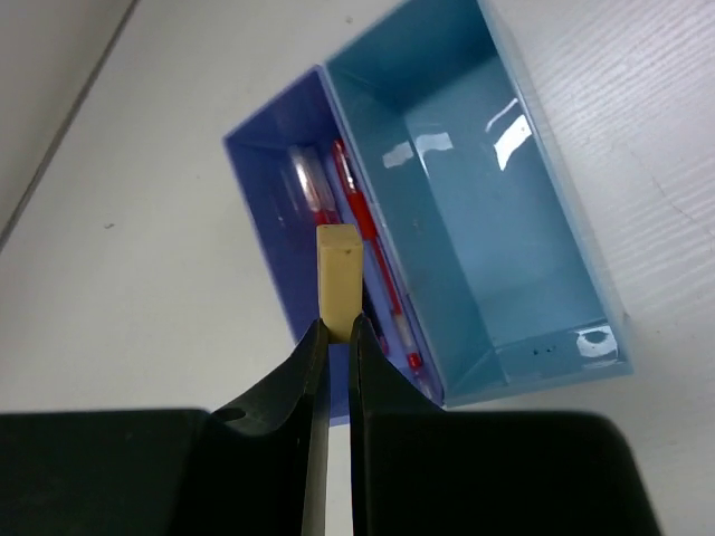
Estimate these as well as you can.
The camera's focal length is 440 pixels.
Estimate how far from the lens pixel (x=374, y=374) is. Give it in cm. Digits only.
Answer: 9.5
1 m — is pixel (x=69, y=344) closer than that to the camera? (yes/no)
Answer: Yes.
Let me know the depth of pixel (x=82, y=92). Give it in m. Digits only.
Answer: 0.435
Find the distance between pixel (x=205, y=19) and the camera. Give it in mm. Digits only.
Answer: 335
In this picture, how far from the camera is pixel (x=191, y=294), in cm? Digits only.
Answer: 38.5
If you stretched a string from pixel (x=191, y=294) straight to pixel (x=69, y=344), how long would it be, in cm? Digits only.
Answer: 24.4
